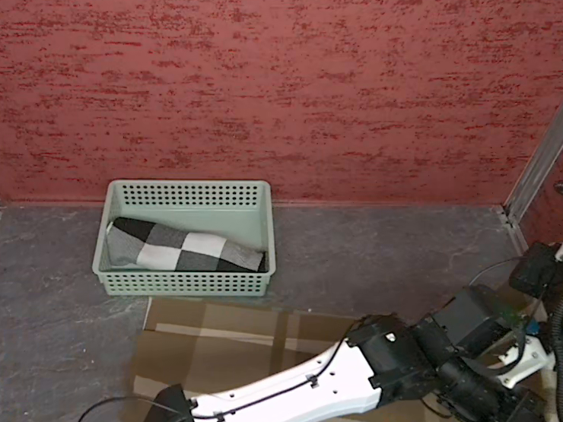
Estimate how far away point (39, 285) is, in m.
1.093
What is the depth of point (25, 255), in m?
1.143
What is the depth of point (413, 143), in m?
1.133
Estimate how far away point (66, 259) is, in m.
1.140
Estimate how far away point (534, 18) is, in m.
0.934
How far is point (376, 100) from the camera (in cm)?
104.8
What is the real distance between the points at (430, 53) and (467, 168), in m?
0.315
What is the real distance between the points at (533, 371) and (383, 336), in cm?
18.7
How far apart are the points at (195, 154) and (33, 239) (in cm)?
38.9
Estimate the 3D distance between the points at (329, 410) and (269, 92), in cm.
67.1
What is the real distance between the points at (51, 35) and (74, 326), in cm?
52.0
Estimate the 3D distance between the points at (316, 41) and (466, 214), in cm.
54.6
